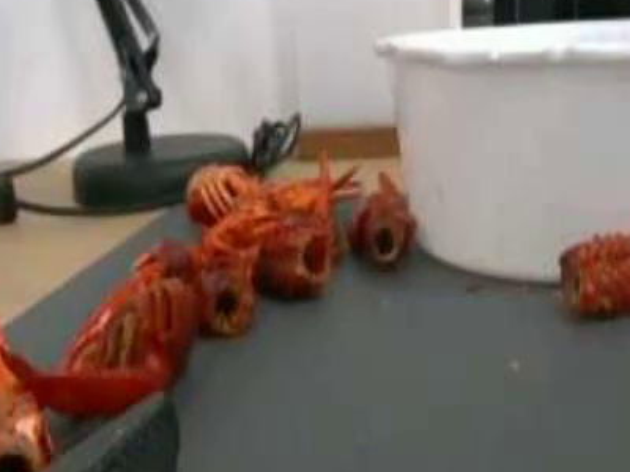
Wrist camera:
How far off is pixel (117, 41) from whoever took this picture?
26.8 inches
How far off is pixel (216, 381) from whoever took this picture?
12.5 inches
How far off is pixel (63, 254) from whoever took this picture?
20.8 inches
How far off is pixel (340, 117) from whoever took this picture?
30.1 inches
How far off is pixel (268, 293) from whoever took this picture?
15.9 inches
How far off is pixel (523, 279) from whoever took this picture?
14.8 inches
